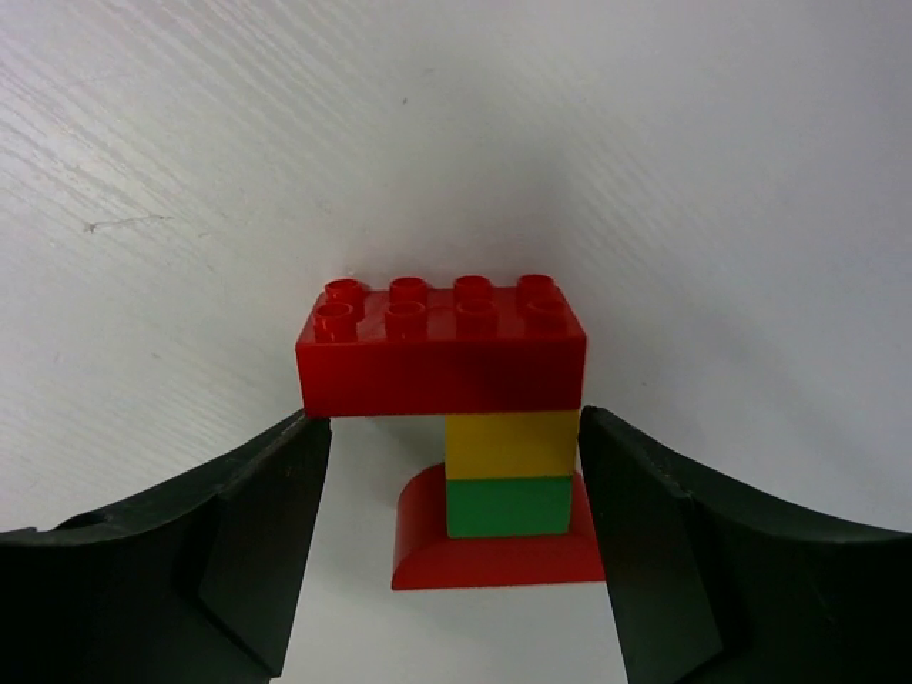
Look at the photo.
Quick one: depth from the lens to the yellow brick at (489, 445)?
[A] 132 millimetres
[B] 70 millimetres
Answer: [A] 132 millimetres
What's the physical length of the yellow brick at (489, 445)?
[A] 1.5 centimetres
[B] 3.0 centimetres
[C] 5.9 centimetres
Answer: [B] 3.0 centimetres
